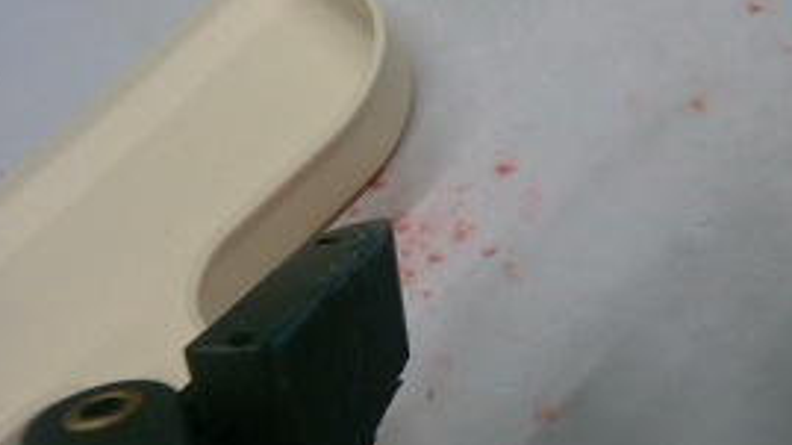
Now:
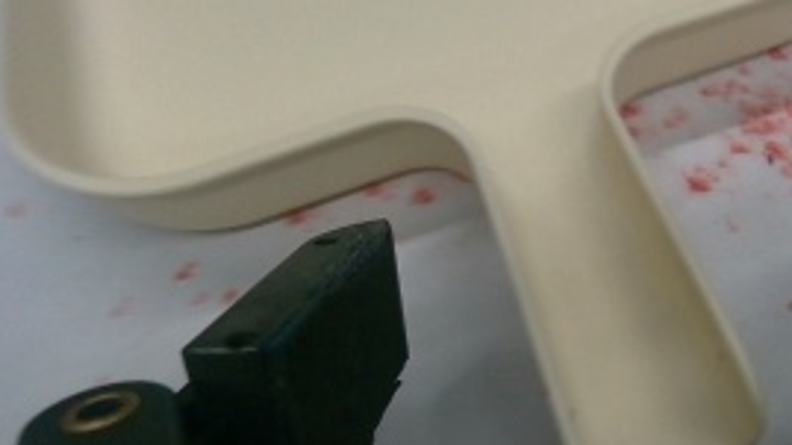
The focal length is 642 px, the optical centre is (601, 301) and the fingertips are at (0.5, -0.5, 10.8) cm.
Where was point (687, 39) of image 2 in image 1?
[272, 222]
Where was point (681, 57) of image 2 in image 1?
[283, 233]
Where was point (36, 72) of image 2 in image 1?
out of view
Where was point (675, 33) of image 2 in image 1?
[256, 224]
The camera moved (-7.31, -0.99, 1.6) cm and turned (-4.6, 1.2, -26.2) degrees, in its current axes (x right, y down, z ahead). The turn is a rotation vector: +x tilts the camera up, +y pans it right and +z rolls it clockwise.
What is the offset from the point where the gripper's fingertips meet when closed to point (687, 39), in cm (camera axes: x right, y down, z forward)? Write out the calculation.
Same point in image 1: (272, 222)
Lens distortion: small
Without the rotation = (272, 222) rotated by (4.6, -1.2, 26.2) degrees = (331, 24)
Disparity in x = 331 − 687 = -356 px
Pixels from centre = 331 − 601 = -270 px
Depth = (focal length × move right − pixels from centre × move ahead) / disparity = (642 × (-7.31) − (-270) × 1.6) / (-356) = (-4693.02 − (-432)) / (-356) = -4261.02 / (-356) = 12.0 cm
Right of the camera = (x − centre x) × depth / focal length = (687 − 601) × 12.0 / 642 = 1.6 cm
Down from the camera = (y − centre y) × depth / focal length = (39 − 301) × 12.0 / 642 = -4.9 cm
From the fingertips = (right, down, depth) − fingertips = (1.6, -4.9, 12.0) − (0.5, -0.5, 10.8) = (1.1, -4.4, 1.2) cm
Is that point where the fingertips would close? no
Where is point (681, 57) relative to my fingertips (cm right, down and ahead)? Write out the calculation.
Same point in image 1: (283, 233)
Lens distortion: small
Without the rotation = (283, 233) rotated by (4.6, -1.2, 26.2) degrees = (336, 40)
Disparity in x = 336 − 681 = -345 px
Pixels from centre = 336 − 601 = -265 px
Depth = (focal length × move right − pixels from centre × move ahead) / disparity = (642 × (-7.31) − (-265) × 1.6) / (-345) = (-4693.02 − (-424)) / (-345) = -4269.02 / (-345) = 12.4 cm
Right of the camera = (x − centre x) × depth / focal length = (681 − 601) × 12.4 / 642 = 1.5 cm
Down from the camera = (y − centre y) × depth / focal length = (57 − 301) × 12.4 / 642 = -4.7 cm
From the fingertips = (right, down, depth) − fingertips = (1.5, -4.7, 12.4) − (0.5, -0.5, 10.8) = (1.0, -4.2, 1.6) cm
Is that point where the fingertips would close? no
